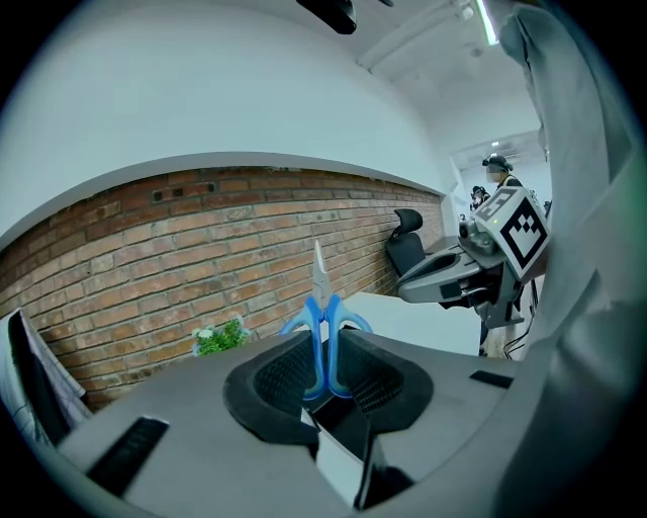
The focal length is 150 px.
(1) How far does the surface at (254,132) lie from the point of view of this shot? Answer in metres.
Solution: The distance from the camera to the surface at (254,132) is 0.423 m.
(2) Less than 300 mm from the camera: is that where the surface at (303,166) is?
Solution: no
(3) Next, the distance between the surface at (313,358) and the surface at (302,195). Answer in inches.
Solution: The vector from the surface at (313,358) to the surface at (302,195) has a length of 28.0 in.
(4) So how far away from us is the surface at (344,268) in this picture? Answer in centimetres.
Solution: The surface at (344,268) is at a depth of 83.4 cm.
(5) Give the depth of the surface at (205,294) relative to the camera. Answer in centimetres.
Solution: The depth of the surface at (205,294) is 45.3 cm.
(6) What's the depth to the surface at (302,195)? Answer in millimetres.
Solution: The surface at (302,195) sits 698 mm from the camera.
